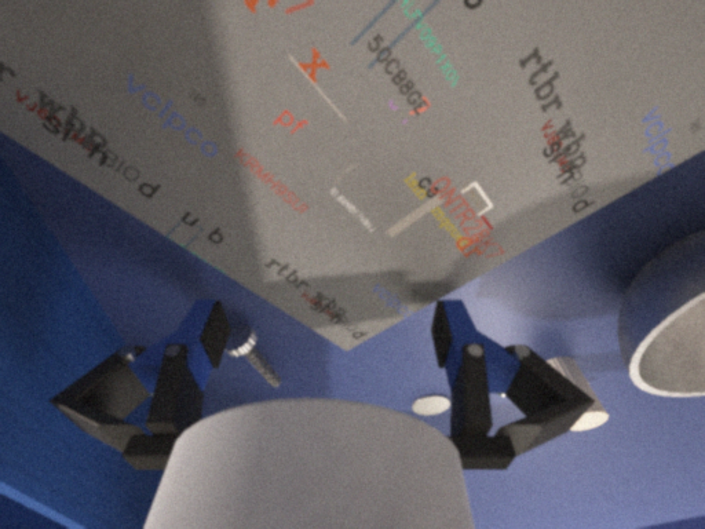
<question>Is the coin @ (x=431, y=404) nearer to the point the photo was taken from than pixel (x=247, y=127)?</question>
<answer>no</answer>
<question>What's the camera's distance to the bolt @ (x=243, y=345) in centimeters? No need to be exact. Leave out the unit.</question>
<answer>15</answer>
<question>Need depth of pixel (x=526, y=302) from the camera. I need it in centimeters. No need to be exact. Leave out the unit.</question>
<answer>16</answer>
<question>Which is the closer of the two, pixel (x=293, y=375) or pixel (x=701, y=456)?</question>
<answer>pixel (x=293, y=375)</answer>
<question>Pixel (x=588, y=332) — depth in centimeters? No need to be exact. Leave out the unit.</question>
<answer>17</answer>
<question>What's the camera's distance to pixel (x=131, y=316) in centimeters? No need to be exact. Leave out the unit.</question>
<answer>15</answer>
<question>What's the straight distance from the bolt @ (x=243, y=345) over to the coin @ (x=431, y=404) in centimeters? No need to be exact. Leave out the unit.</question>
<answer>12</answer>
